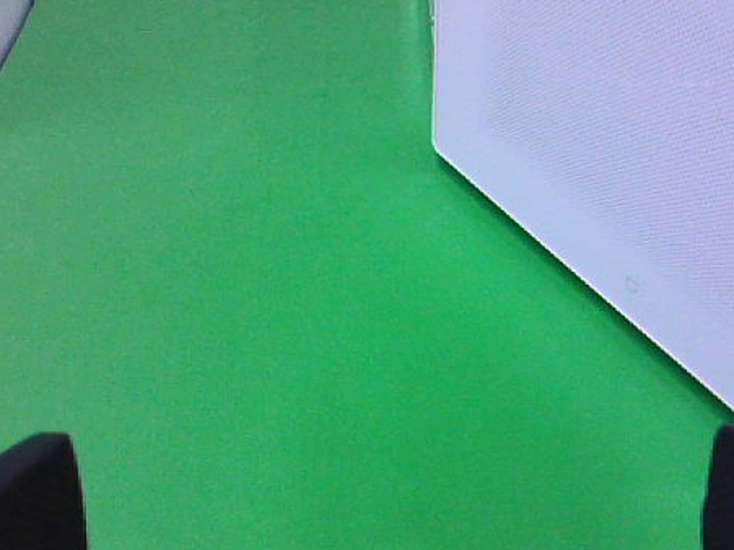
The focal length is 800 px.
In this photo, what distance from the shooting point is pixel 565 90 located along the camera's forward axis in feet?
1.356

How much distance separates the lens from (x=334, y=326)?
47.1 cm

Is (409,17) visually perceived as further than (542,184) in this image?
Yes

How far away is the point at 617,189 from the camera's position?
0.411 metres

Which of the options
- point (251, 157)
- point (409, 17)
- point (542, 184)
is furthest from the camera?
point (409, 17)

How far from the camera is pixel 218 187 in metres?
0.560

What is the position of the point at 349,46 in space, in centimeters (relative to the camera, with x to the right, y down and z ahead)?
(-1.5, -19.0, 67.0)

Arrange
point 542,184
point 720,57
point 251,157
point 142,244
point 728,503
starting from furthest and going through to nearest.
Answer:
point 251,157 → point 142,244 → point 542,184 → point 720,57 → point 728,503

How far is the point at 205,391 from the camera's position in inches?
17.52

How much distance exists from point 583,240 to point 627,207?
5.0 centimetres

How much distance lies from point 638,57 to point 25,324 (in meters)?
0.369

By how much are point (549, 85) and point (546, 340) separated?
0.142 m

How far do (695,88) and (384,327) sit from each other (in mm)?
213

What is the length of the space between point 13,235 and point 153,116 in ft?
0.466

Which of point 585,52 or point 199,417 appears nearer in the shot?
point 585,52

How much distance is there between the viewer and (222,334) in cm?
47.1

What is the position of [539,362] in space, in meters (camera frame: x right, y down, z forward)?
(0.096, 0.049, 0.445)

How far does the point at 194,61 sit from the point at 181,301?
0.859 ft

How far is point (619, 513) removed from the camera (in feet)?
1.254

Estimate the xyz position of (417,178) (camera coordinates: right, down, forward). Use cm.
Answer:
(3.5, -6.7, 55.5)

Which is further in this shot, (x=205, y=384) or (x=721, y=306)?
(x=205, y=384)

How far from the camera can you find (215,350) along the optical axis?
46.4cm

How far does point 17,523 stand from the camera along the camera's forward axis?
10.2cm
